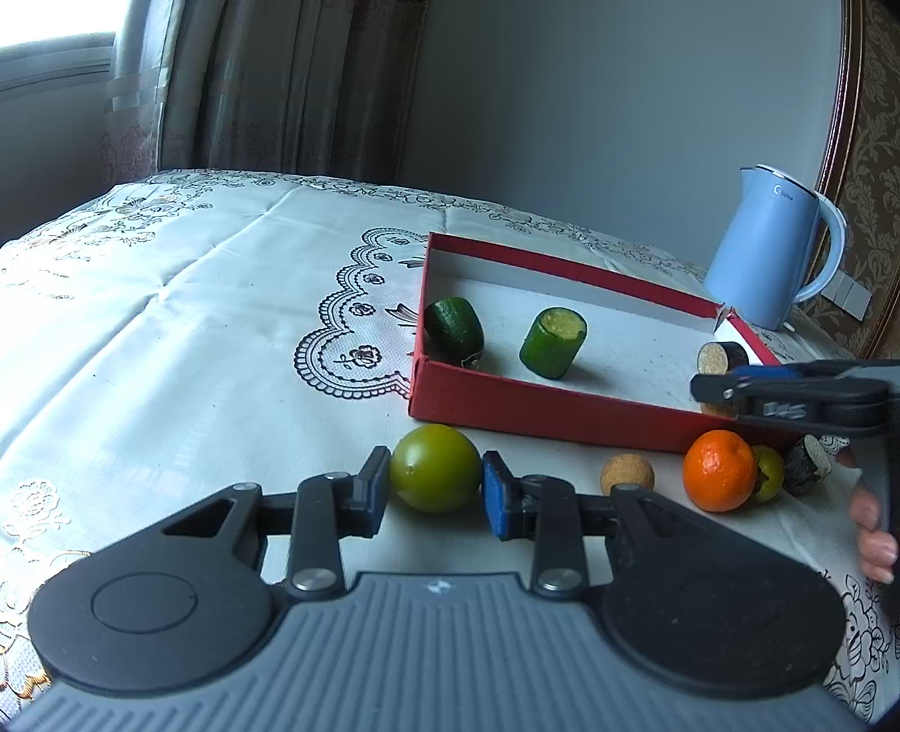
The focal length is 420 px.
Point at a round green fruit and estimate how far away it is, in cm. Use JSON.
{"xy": [436, 466], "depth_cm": 13.6}
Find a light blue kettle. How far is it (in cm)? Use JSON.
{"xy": [757, 270], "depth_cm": 46.6}
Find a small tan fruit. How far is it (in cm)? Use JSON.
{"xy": [623, 468], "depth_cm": 17.0}
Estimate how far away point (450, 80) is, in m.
1.09
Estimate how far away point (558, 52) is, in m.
0.95
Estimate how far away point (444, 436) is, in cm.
14.3
